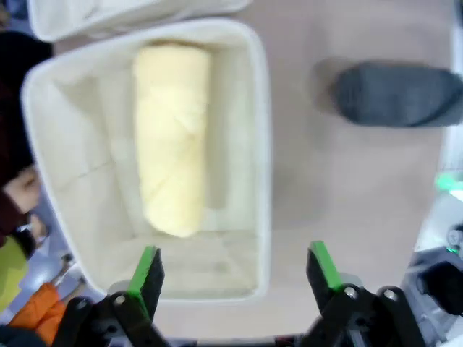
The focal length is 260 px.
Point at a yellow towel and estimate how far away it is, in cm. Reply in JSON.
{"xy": [174, 138], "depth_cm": 26.6}
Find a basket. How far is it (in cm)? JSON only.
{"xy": [262, 181], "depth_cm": 21.9}
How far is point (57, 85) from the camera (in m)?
0.221
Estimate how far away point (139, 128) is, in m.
0.268
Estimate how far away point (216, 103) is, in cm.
31.8
